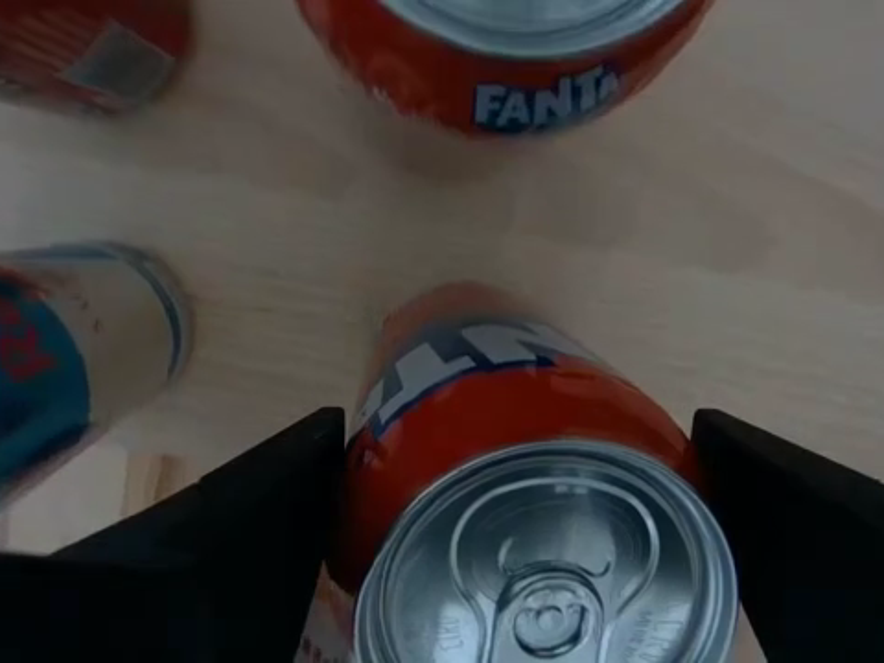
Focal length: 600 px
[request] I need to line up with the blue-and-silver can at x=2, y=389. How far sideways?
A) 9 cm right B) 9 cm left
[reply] B)
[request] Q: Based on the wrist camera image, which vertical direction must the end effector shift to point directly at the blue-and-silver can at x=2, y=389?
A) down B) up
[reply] B)
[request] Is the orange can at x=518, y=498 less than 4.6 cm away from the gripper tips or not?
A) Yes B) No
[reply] A)
